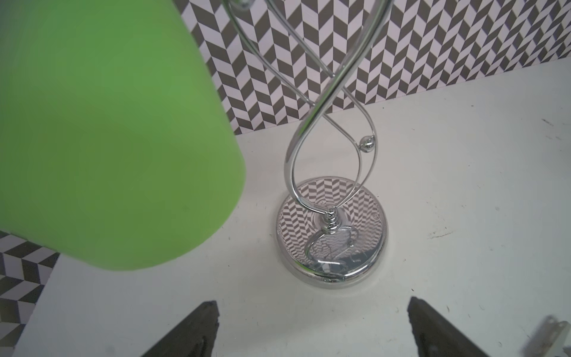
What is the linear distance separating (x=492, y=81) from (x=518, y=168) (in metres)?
0.250

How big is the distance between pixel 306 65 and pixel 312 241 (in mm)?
291

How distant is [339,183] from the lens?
0.948ft

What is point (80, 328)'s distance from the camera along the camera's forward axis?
0.227m

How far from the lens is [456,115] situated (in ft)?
1.254

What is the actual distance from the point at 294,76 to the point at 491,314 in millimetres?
406

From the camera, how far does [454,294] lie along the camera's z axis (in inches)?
8.53

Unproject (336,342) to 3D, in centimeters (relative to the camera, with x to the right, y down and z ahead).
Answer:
(3.8, 14.6, 20.1)

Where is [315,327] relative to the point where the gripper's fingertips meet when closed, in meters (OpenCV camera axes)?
(0.018, 0.087, 0.114)

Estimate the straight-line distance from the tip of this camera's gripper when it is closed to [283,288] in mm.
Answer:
151

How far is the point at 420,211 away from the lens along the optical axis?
27.5 cm

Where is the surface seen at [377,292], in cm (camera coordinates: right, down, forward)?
(8.9, 11.0, 22.3)

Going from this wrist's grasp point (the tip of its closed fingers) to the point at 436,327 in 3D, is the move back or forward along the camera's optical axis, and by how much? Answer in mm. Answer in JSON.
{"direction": "back", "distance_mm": 24}

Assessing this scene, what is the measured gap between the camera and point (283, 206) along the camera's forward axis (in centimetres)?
27.0

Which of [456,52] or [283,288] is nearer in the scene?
[283,288]

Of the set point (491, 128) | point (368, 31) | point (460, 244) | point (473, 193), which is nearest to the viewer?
point (368, 31)

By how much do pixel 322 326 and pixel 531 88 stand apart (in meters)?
0.601

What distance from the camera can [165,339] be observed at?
6.6cm

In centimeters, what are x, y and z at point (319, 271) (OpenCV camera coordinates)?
(2.4, 8.6, 22.0)

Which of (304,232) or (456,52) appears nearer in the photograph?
(304,232)

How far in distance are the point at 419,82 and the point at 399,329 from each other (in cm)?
45.8

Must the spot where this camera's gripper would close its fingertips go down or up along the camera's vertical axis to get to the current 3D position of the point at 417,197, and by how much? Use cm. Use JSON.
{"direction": "up", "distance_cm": 3.7}

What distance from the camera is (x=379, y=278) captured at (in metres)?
0.231

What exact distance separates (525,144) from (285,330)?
0.457m

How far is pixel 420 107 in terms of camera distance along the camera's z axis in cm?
40.6

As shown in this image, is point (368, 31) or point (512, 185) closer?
point (368, 31)

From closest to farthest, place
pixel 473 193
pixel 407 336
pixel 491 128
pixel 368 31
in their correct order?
pixel 368 31, pixel 407 336, pixel 473 193, pixel 491 128
